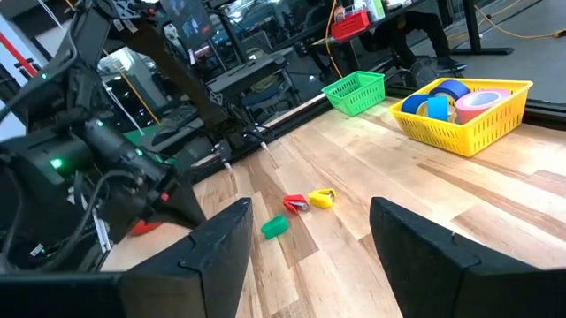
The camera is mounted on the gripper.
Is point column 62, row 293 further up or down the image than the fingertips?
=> down
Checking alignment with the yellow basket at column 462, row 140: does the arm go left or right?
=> right
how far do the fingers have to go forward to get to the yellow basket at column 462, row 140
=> 24.2 cm
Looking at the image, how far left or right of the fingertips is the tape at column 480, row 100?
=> right: 24.3 cm
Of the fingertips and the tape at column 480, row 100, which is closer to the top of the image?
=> the tape at column 480, row 100
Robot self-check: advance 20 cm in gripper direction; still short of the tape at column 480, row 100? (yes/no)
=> yes
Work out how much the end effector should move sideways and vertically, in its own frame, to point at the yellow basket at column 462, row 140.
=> right: 20.4 cm / down: 4.6 cm
